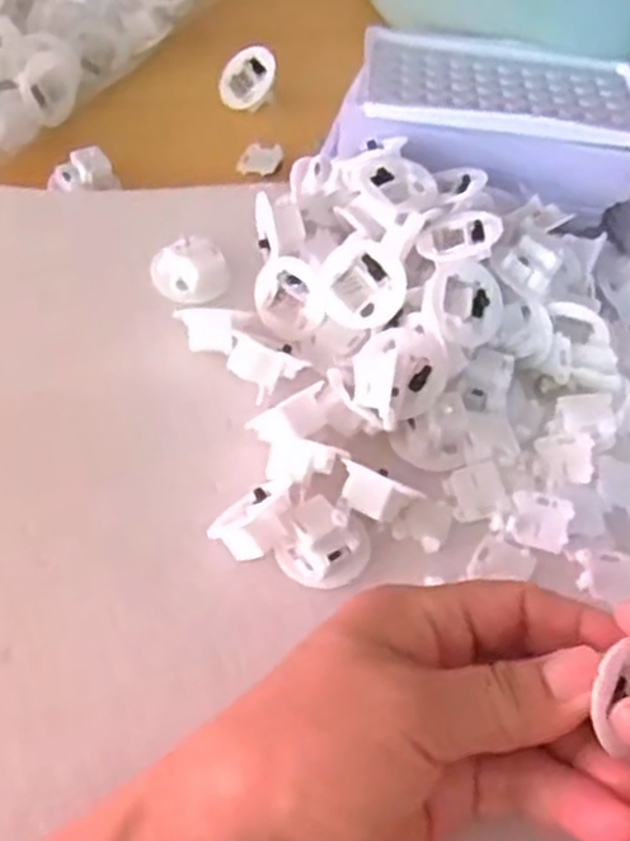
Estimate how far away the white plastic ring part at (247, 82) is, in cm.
48.8
